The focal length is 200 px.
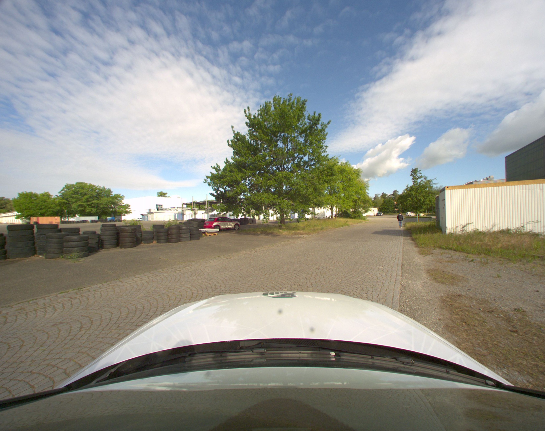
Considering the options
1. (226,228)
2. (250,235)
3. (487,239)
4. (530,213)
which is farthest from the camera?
(226,228)

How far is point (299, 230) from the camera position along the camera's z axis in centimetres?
1619

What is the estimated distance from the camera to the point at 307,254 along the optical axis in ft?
25.9

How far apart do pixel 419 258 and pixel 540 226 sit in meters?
7.61

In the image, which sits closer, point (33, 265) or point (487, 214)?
point (33, 265)

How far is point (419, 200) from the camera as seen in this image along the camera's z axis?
5744 cm

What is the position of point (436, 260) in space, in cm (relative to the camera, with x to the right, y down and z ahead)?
(494, 139, 629)

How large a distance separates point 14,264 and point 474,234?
57.0 feet

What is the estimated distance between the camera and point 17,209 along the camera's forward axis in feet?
253

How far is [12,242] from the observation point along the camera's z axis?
789 cm

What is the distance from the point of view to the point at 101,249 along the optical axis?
9.77 meters

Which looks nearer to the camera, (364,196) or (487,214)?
(487,214)

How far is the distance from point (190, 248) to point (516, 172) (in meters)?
47.9

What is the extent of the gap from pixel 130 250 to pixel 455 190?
16.3m

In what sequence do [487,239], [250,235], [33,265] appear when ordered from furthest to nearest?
1. [250,235]
2. [487,239]
3. [33,265]

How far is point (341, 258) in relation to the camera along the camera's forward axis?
7.01 m

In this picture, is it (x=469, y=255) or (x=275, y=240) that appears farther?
(x=275, y=240)

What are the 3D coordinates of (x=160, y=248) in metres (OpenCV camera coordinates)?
(-5.66, 1.63, 9.94)

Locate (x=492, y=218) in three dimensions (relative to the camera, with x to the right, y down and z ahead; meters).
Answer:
(10.48, 0.18, 9.88)

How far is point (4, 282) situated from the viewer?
486 centimetres

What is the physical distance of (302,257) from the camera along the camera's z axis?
7.22 m

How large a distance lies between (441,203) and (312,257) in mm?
10846

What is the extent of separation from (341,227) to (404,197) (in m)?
47.5
